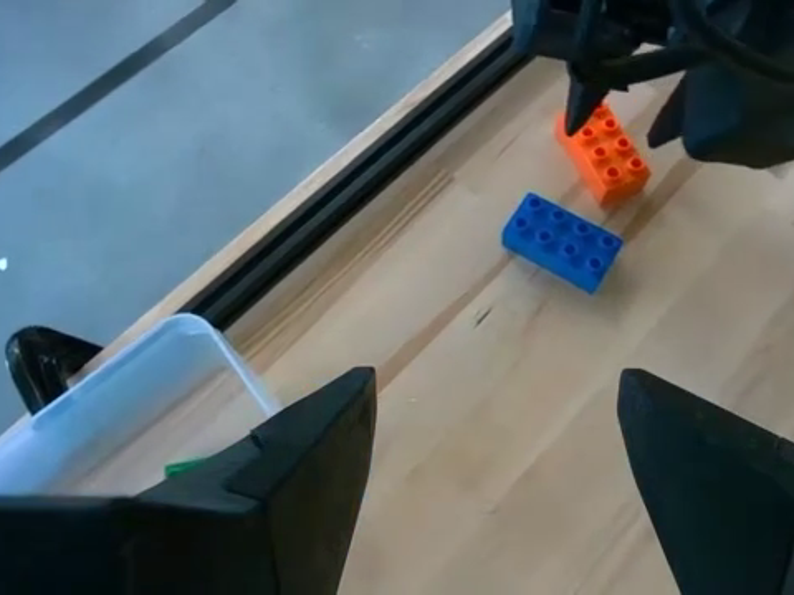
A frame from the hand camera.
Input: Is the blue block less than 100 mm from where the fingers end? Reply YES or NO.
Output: NO
